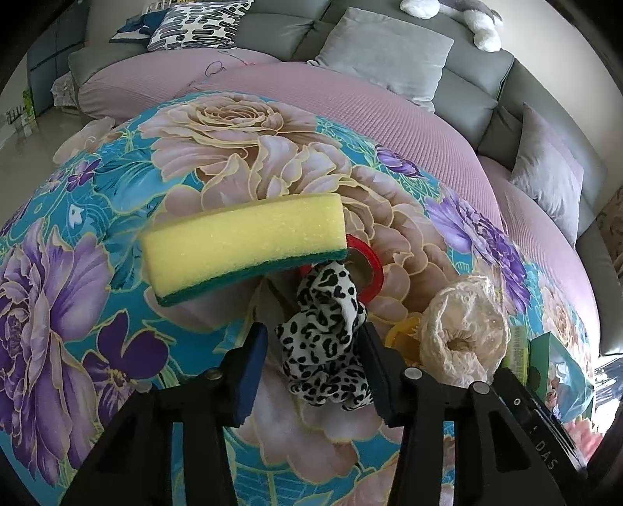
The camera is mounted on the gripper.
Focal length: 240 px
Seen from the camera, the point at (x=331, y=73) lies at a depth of 48.6cm.
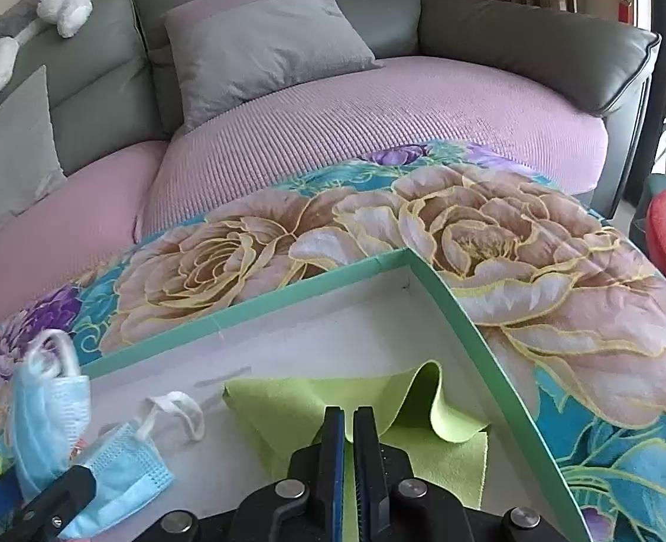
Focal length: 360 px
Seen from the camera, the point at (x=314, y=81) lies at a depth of 66.1cm.
